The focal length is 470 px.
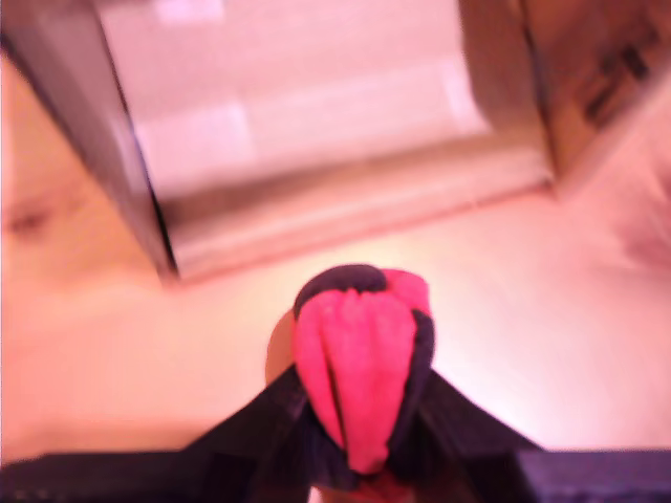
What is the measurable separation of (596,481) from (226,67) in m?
0.144

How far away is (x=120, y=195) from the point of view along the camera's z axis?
0.382 feet

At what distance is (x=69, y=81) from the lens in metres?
0.098

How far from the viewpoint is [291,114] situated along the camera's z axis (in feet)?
0.508

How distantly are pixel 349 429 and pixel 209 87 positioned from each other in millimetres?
113

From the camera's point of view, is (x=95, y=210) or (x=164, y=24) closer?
(x=164, y=24)

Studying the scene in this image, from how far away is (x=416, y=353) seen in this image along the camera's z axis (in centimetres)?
9.4

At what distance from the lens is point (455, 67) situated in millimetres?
162

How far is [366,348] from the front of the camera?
0.300 ft

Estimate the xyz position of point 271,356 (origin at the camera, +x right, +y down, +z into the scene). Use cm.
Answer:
(-2.1, 3.2, 14.9)

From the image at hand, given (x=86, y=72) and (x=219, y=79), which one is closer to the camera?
(x=86, y=72)

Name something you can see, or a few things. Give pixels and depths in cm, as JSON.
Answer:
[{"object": "footbag", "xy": [362, 362], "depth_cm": 9.0}]

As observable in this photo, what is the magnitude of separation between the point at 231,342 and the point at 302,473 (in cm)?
6.2

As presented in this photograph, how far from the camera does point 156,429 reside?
0.140 m

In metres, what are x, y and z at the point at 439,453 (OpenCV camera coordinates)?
(0.018, 0.035, 0.084)

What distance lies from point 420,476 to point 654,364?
10.1cm

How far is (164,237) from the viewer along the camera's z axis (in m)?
0.151
